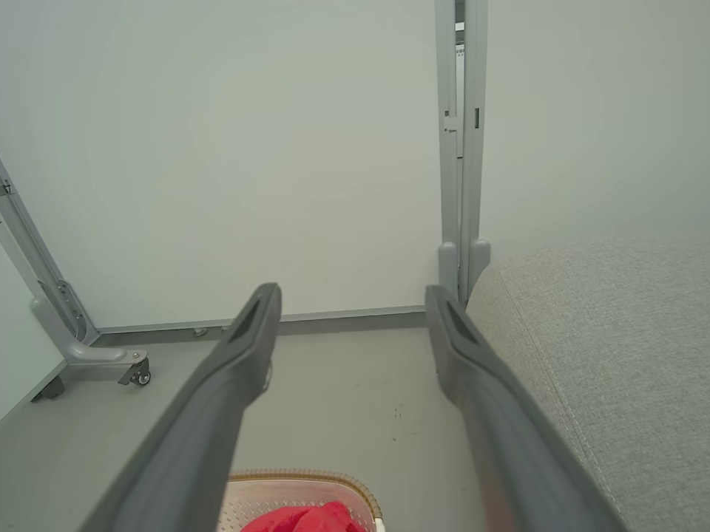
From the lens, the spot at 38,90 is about 26.9 in away.
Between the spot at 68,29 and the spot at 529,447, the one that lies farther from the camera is the spot at 68,29.
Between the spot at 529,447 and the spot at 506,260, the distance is 19.2 in.
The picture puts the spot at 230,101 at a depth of 26.9 in.
